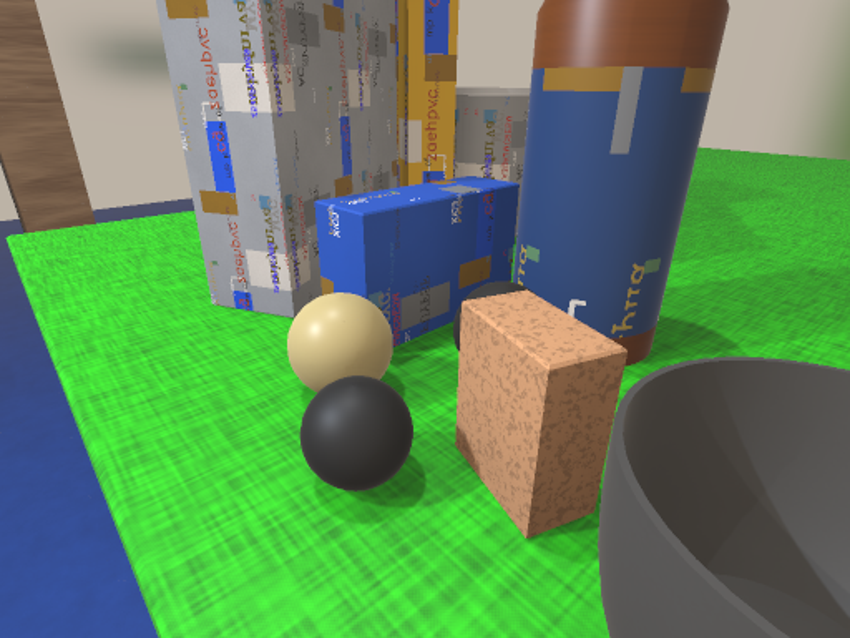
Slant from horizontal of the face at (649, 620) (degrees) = 87°
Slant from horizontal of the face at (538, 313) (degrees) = 0°
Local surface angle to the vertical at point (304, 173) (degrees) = 0°
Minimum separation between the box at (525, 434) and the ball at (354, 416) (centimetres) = 1.7 centimetres
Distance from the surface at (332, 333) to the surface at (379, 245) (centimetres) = 5.0 centimetres
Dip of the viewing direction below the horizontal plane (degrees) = 25°
